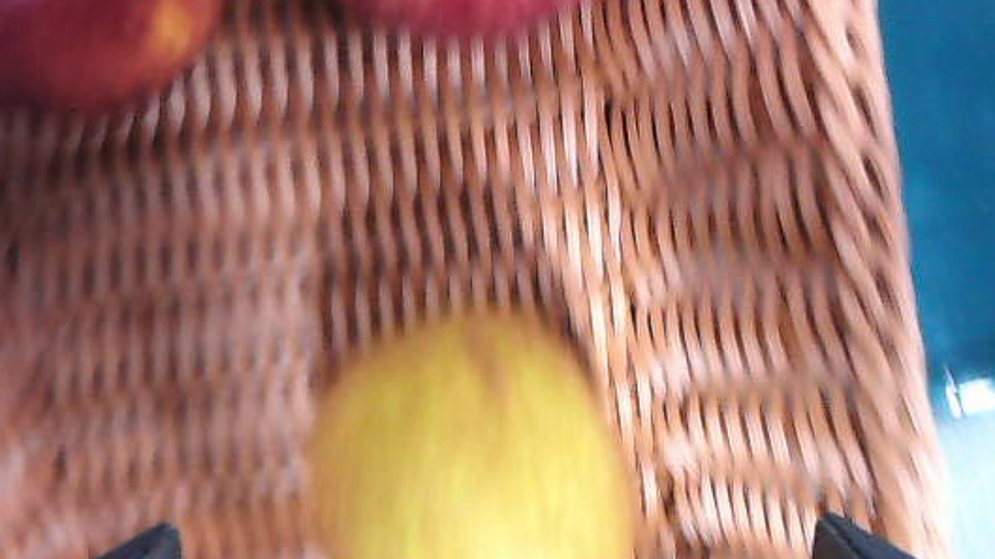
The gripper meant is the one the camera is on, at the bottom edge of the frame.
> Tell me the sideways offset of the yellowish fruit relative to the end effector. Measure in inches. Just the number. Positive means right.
-0.2
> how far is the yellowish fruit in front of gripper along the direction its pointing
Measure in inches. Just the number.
0.8
